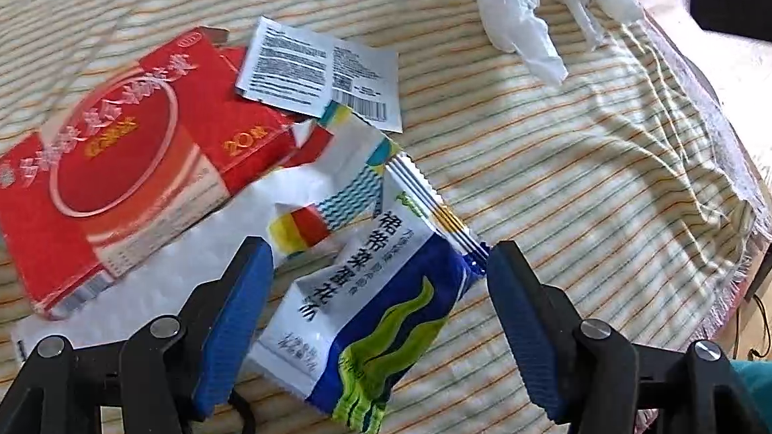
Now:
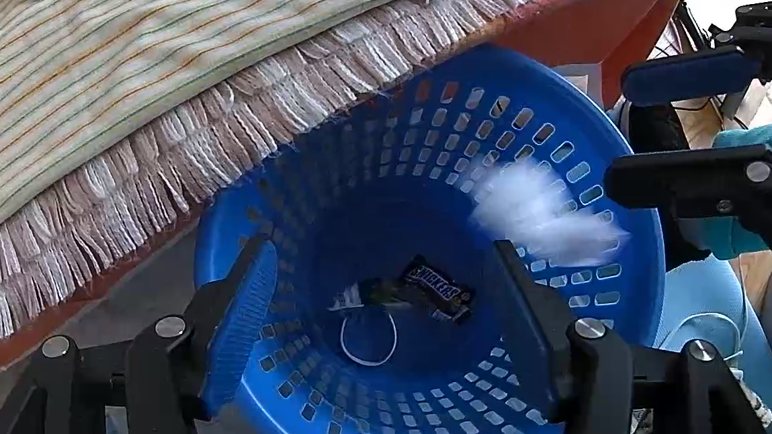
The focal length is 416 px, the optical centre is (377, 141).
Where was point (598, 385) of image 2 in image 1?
on the gripper
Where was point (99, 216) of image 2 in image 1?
out of view
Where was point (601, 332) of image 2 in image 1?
on the gripper
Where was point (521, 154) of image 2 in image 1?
out of view
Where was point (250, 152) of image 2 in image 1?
out of view
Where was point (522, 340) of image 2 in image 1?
on the gripper
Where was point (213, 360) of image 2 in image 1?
on the gripper
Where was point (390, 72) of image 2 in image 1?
out of view
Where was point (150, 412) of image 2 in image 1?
on the gripper
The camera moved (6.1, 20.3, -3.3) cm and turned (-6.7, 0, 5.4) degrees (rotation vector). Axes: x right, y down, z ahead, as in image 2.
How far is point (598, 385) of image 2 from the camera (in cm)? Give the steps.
Same point in image 1: it moves with the camera, so can't triangulate
Estimated depth ≈ 5.7 cm
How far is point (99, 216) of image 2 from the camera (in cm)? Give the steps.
Same point in image 1: out of view, so can't triangulate
Estimated depth ≈ 12.8 cm
